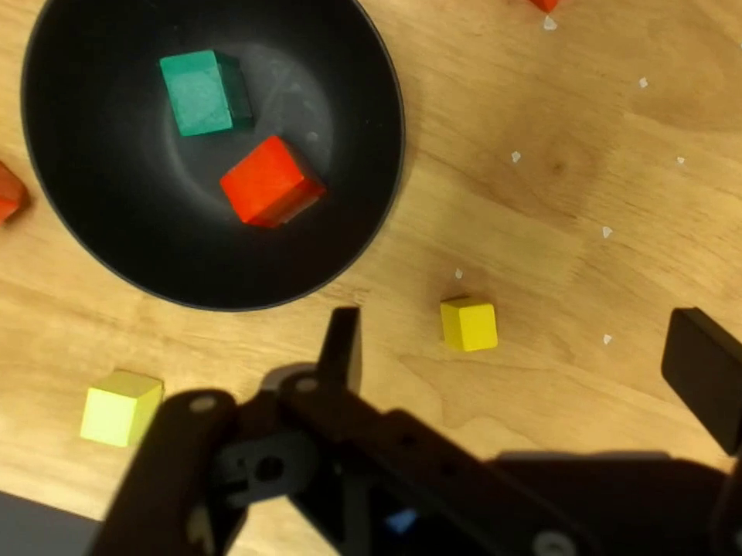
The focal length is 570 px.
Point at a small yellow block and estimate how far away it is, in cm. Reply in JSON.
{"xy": [471, 323], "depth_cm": 33.4}
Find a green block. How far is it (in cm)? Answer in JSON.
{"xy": [199, 93], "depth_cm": 27.2}
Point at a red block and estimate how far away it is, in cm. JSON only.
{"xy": [267, 184], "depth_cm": 28.7}
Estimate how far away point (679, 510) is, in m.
0.084
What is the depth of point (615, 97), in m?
0.321
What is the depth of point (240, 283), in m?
0.294
